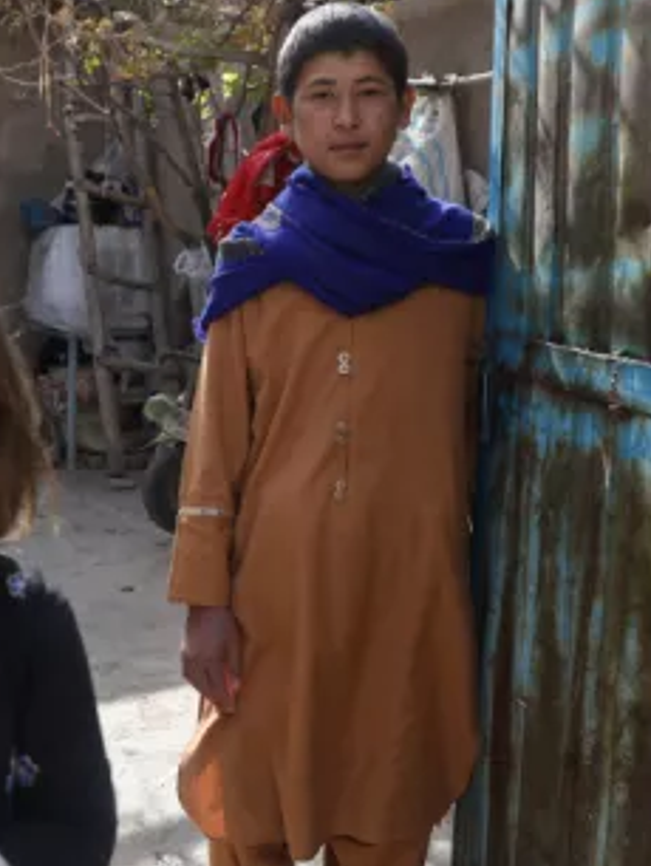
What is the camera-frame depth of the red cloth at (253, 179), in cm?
328.7
